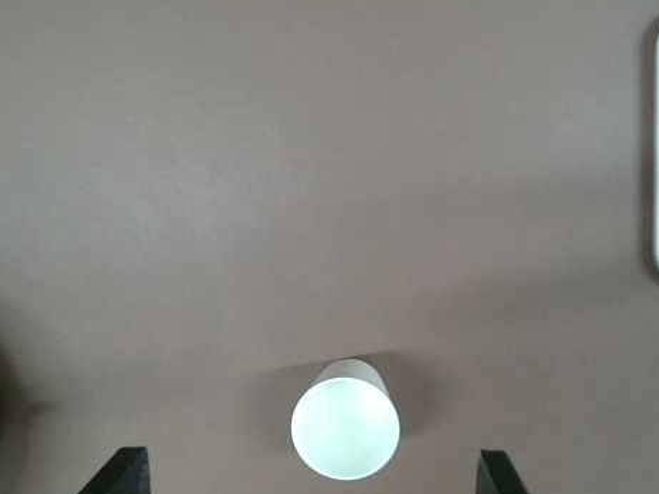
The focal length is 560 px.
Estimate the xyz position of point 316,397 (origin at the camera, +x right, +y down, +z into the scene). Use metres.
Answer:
(-0.009, 0.106, 0.390)

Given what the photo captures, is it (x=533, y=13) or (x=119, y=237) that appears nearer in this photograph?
(x=533, y=13)

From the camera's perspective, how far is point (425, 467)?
47.6cm

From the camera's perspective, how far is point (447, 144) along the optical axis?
44.8cm

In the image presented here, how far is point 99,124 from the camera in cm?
46.8

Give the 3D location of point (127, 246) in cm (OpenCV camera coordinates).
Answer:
(-17.1, 0.0, 47.7)

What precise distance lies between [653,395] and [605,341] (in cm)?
6.4

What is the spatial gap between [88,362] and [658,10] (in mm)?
550

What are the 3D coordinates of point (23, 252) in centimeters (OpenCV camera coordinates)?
(-26.2, 0.5, 48.4)

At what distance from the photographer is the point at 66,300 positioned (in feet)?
1.594

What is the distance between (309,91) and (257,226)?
0.117 meters

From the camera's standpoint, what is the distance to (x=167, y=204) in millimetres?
471

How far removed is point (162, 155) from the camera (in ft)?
1.531

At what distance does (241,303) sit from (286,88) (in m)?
0.181

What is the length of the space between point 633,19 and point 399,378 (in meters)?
0.341

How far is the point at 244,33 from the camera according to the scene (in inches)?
17.81

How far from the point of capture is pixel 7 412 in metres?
0.500

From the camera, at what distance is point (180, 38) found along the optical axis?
0.457 m

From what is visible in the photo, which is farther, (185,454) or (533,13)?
(185,454)

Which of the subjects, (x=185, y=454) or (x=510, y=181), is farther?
(x=185, y=454)

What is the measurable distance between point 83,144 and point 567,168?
39.7 cm
